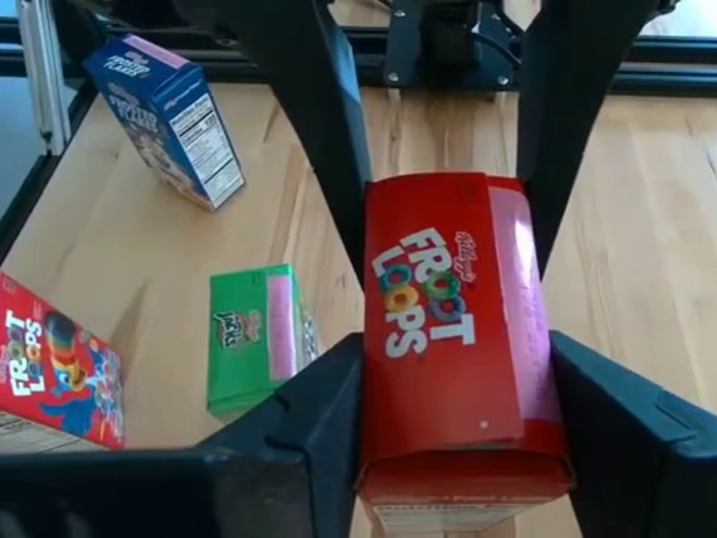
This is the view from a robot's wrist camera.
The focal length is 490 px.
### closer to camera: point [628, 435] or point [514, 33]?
point [628, 435]

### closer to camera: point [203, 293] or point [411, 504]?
point [411, 504]

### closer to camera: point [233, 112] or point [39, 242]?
point [39, 242]

